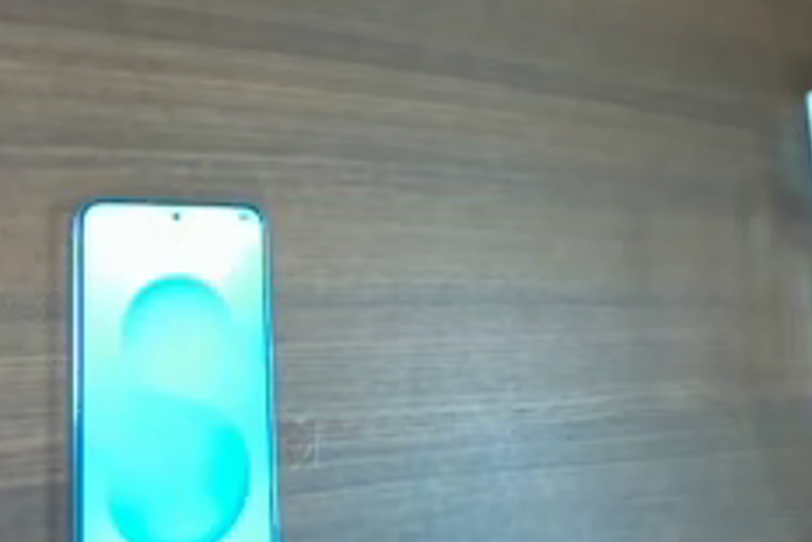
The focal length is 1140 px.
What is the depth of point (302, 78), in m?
0.454
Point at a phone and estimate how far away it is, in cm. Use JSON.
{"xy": [173, 449], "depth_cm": 38.2}
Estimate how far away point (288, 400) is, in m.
0.420
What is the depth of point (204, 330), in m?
0.398
